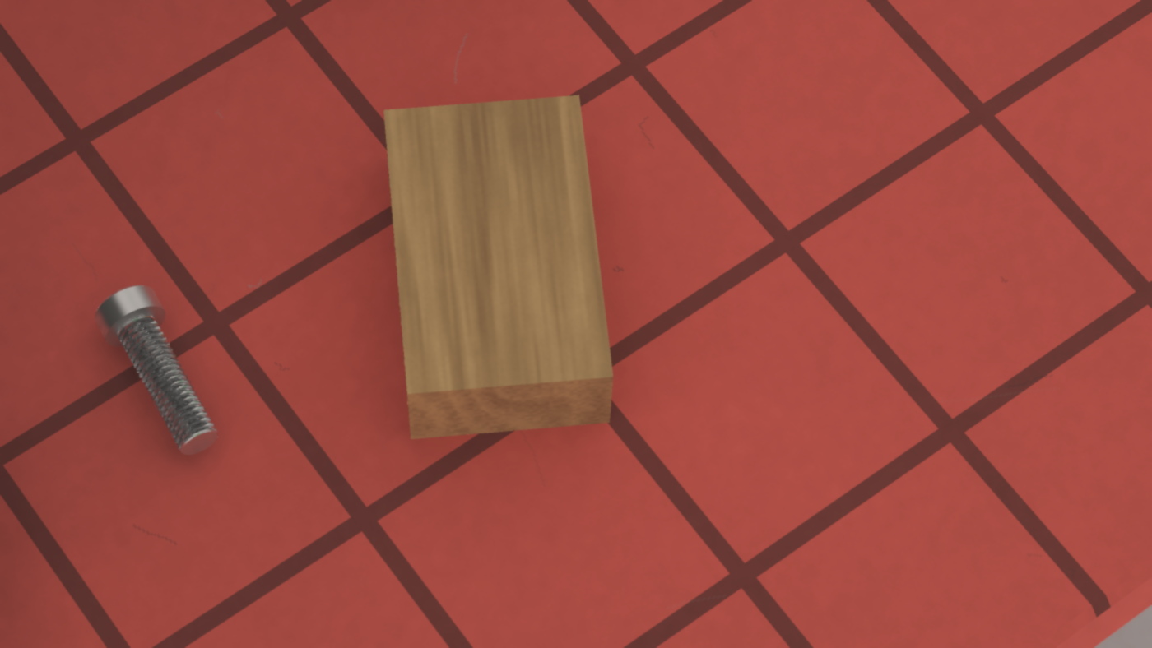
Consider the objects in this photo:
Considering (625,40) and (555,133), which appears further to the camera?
(625,40)

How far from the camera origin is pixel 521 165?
518 mm

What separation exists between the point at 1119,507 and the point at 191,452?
0.17 meters

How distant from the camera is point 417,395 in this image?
0.50 metres

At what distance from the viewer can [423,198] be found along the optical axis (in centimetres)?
51.4

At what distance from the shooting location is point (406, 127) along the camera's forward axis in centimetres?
52.1

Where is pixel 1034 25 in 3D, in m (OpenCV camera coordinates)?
(0.094, -0.061, 0.559)

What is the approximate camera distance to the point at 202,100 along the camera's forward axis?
54.6 cm

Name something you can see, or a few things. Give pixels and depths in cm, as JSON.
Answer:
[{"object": "block", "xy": [497, 267], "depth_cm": 50.8}]

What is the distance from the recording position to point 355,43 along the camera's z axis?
553 millimetres

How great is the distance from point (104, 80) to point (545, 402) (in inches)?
4.64

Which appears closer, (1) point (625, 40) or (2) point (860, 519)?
(2) point (860, 519)

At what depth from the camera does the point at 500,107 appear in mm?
524

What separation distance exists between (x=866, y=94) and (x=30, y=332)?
0.17 m

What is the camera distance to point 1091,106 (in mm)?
550

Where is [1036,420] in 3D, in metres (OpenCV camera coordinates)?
(0.088, 0.018, 0.519)

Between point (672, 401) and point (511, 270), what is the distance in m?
0.04
